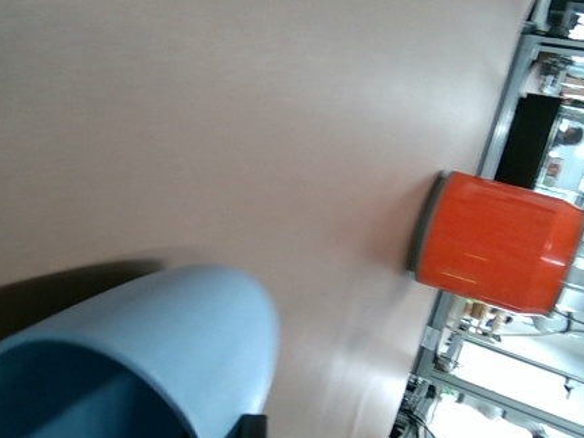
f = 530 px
Operator: Can you tell how far the cup at (160, 370) is from the camera? Tell me briefly.
Robot: Approximately 4.9 inches.
Operator: Can you tell how far the surface at (363, 26) is from the camera? Tell me briefly.
Robot: Approximately 14.3 inches.
Operator: Can you tell how far the surface at (361, 52) is from the camera? Tell me briefly.
Robot: Approximately 14.7 inches.
Operator: Can you tell how far the surface at (264, 323) is from the camera? Tell me briefly.
Robot: Approximately 7.5 inches.
Operator: Can you tell how far the surface at (327, 342) is from the camera? Tell me briefly.
Robot: Approximately 20.2 inches.
Operator: Can you tell how far the surface at (487, 292) is from the camera? Tell me briefly.
Robot: Approximately 30.1 inches.
Operator: Which is closer to the camera if you compare the surface at (117, 263) and the surface at (72, 168)? Tell me briefly.
Robot: The surface at (72, 168) is closer.
